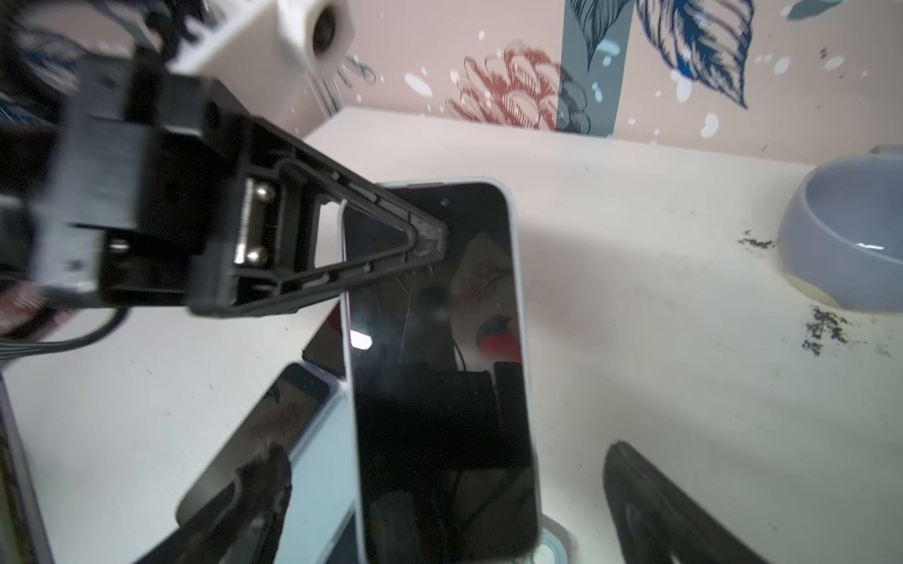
Question: what depth is the phone at column 434, row 324 at
A. 9.3 centimeters B. 4.7 centimeters C. 6.6 centimeters D. 13.1 centimeters
Answer: D. 13.1 centimeters

Question: Gripper needs to face the phone at column 434, row 324. What's the shift across and up/down?
Answer: left by 0.5 centimeters, up by 1.2 centimeters

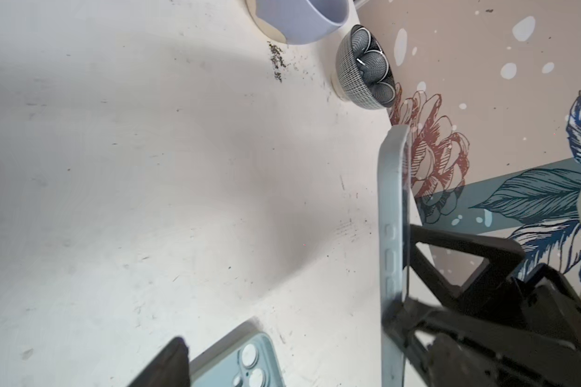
Question: what depth is the phone at column 394, row 174 at
A. 20.2 centimeters B. 13.8 centimeters
Answer: B. 13.8 centimeters

Question: Gripper needs to face the phone at column 394, row 174. What's the shift across and up/down?
A. left by 4.0 centimeters, up by 2.5 centimeters B. left by 4.0 centimeters, down by 2.5 centimeters C. right by 4.0 centimeters, up by 2.5 centimeters D. right by 4.0 centimeters, down by 2.5 centimeters
Answer: C. right by 4.0 centimeters, up by 2.5 centimeters

